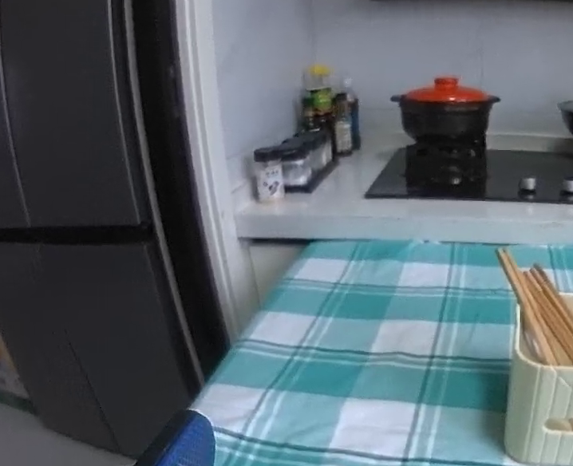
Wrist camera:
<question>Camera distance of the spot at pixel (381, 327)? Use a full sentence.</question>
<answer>The camera is separated from the spot at pixel (381, 327) by 65.4 cm.</answer>
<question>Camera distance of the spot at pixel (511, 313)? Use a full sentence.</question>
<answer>The camera is separated from the spot at pixel (511, 313) by 62.6 cm.</answer>
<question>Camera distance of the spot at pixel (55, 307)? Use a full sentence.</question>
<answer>The camera is separated from the spot at pixel (55, 307) by 126.3 cm.</answer>
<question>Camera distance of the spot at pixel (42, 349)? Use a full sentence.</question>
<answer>The camera is separated from the spot at pixel (42, 349) by 138.3 cm.</answer>
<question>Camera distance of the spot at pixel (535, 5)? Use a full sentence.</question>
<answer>The camera is separated from the spot at pixel (535, 5) by 111.6 cm.</answer>
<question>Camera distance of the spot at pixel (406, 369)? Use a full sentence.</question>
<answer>The camera is separated from the spot at pixel (406, 369) by 56.2 cm.</answer>
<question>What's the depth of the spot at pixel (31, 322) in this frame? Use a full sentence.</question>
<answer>The distance from the camera to the spot at pixel (31, 322) is 135.1 cm.</answer>
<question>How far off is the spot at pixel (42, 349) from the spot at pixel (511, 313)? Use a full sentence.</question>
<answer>In the real scene, the spot at pixel (511, 313) and the spot at pixel (42, 349) are separated by 134.9 cm, point to point.</answer>
